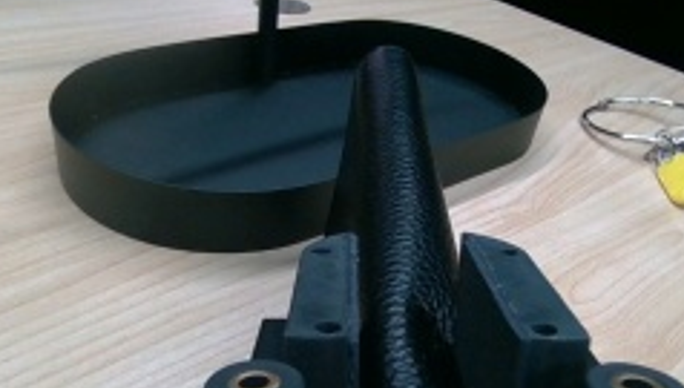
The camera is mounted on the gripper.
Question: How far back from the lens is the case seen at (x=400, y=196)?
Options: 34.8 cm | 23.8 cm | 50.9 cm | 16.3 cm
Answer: 16.3 cm

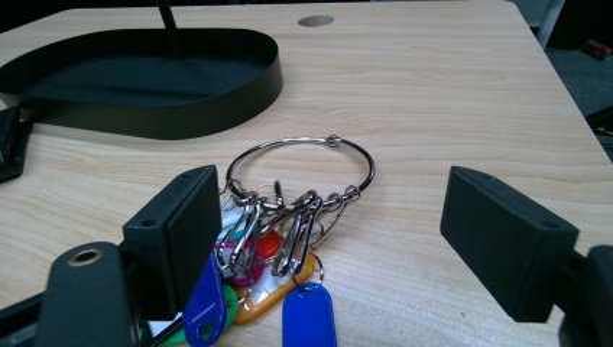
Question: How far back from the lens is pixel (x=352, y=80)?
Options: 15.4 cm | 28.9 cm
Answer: 28.9 cm

